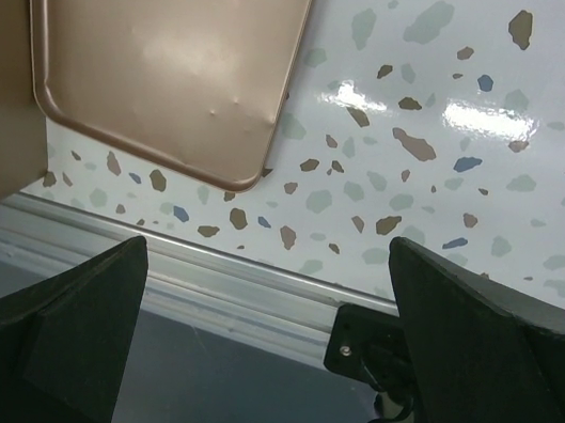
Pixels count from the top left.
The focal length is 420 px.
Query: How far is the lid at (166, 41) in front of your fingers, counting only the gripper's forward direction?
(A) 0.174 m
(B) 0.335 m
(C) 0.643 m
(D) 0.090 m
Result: A
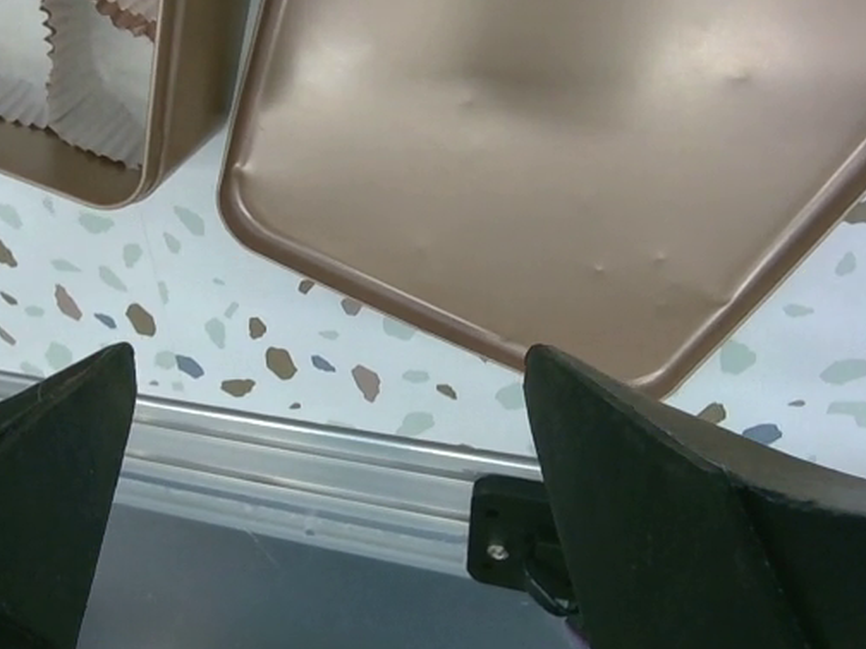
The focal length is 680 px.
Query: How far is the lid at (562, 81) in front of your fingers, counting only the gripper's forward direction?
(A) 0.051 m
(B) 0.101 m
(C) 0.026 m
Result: B
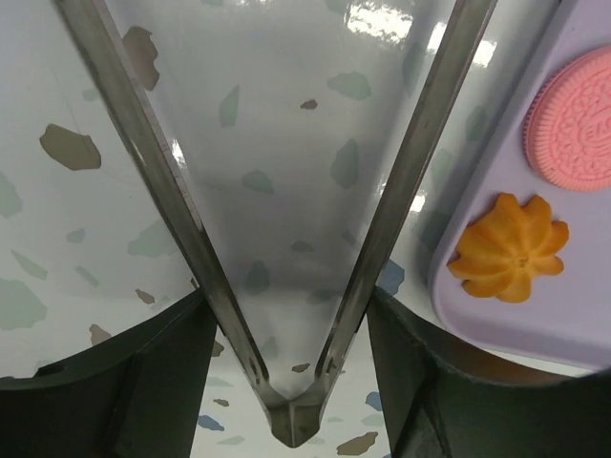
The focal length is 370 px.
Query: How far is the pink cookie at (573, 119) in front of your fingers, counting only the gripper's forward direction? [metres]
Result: 0.021 m
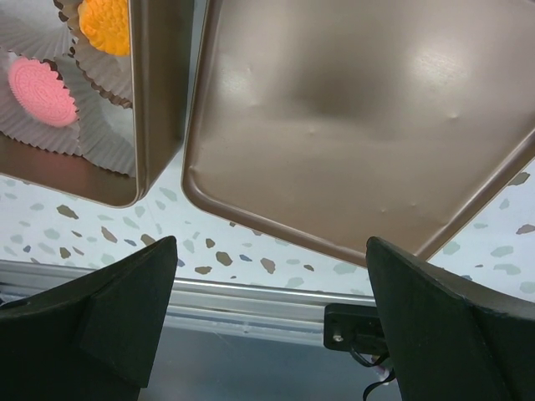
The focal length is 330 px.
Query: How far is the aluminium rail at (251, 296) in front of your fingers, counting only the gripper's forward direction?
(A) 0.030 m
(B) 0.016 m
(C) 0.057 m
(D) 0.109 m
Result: C
